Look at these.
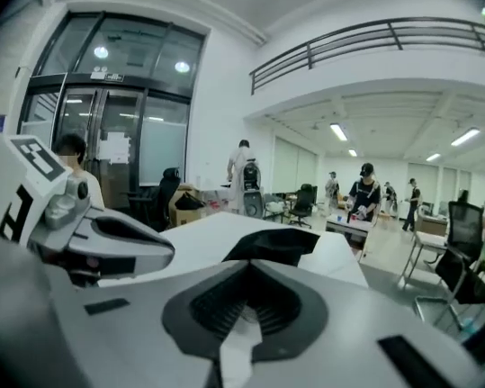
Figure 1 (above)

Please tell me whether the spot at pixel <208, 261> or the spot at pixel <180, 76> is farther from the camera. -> The spot at pixel <180, 76> is the farther one.
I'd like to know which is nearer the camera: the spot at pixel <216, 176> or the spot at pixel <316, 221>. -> The nearer one is the spot at pixel <216, 176>.
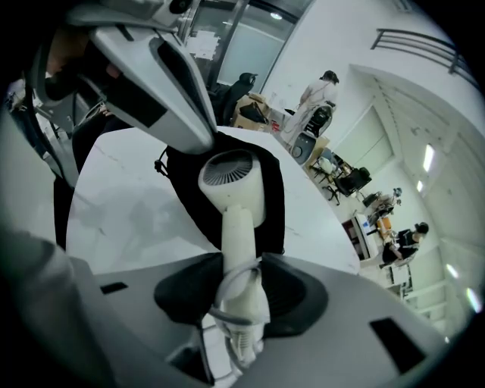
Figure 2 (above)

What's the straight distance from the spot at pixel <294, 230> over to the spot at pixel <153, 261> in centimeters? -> The distance is about 28 cm.
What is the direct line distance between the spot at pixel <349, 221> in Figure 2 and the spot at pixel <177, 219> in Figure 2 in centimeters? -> Just about 190 cm.
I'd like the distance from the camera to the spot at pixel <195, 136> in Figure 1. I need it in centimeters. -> 242 cm, roughly.
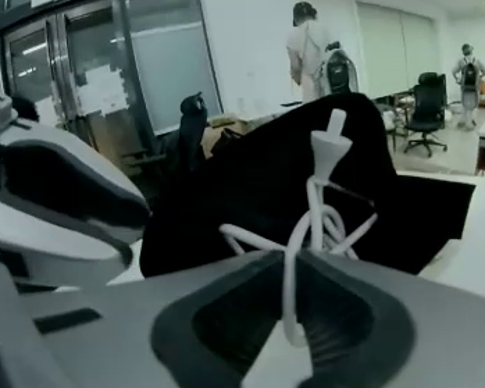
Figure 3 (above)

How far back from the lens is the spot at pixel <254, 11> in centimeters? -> Maybe 188 cm.
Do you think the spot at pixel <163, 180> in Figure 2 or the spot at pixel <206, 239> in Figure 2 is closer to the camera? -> The spot at pixel <206, 239> in Figure 2, by the look of it.
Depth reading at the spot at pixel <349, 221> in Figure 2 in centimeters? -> Somewhere near 122 cm.
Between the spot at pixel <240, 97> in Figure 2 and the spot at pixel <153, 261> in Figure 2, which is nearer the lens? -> That's the spot at pixel <153, 261> in Figure 2.
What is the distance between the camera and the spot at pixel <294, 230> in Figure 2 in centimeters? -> Looks like 25 cm.
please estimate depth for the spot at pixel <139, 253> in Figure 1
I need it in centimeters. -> About 11 cm from the camera.
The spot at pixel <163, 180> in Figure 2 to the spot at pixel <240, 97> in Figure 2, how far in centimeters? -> Best guess: 142 cm.
